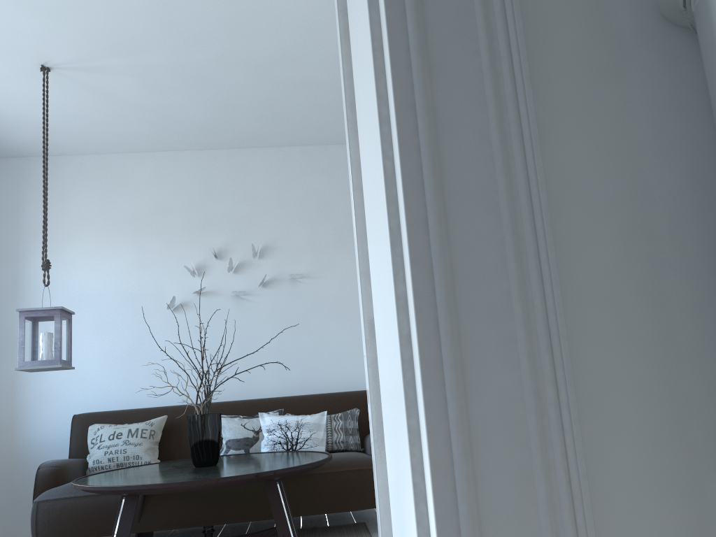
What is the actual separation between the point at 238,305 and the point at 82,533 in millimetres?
1867

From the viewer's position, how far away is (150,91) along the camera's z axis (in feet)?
13.0

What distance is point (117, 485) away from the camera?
2670 mm

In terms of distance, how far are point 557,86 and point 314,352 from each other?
3.98 metres

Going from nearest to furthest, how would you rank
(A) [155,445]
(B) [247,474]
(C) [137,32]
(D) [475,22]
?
(D) [475,22]
(B) [247,474]
(C) [137,32]
(A) [155,445]

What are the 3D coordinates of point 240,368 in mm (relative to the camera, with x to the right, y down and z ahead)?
(-878, 658, 4622)

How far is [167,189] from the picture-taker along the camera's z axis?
4.83 meters

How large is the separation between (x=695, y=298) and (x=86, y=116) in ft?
14.0

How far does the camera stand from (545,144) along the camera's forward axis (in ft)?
2.70

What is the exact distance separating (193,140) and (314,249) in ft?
4.06

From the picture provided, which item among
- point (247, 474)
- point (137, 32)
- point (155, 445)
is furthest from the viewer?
point (155, 445)

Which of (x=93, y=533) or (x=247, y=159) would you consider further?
(x=247, y=159)

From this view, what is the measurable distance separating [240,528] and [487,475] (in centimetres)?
382

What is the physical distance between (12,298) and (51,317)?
1614 mm

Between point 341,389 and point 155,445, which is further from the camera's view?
point 341,389

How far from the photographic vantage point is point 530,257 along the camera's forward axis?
2.40 ft

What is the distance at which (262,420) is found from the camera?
409 cm

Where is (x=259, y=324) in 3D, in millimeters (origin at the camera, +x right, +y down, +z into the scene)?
(-745, 340, 4699)

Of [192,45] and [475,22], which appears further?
[192,45]

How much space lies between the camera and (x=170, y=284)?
4.70 meters

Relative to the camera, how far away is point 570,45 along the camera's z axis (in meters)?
0.85

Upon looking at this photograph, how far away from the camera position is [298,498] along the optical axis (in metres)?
3.54

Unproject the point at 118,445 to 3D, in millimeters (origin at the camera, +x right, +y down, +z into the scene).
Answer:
(-1538, 1065, 3980)
